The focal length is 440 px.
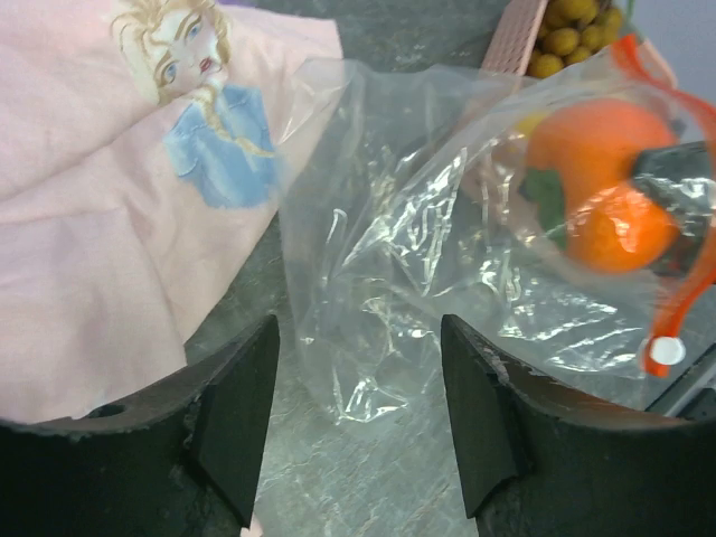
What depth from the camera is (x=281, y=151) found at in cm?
29.5

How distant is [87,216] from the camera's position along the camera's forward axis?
193mm

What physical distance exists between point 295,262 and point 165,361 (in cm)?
11.2

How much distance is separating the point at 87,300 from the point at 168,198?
0.074 meters

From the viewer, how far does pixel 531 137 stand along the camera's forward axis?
216 millimetres

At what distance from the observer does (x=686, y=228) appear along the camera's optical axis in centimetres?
17.9

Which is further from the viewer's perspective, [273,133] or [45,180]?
[273,133]

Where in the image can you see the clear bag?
(414, 270)

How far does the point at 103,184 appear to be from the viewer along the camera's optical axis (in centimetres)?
21.3

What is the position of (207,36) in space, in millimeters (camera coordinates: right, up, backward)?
(-89, 131, -245)

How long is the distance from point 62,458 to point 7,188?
0.219 m

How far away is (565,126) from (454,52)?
0.273 meters

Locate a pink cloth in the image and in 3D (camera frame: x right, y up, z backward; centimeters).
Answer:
[102, 201], at (-12.7, 3.2, -20.9)

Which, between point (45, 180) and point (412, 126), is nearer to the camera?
point (45, 180)

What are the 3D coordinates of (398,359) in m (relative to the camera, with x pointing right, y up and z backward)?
(0.024, -0.066, -0.313)

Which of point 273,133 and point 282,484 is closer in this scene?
point 282,484

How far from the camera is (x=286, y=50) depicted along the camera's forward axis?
289mm

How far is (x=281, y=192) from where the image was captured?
0.943 ft

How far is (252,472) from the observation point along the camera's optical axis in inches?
4.49
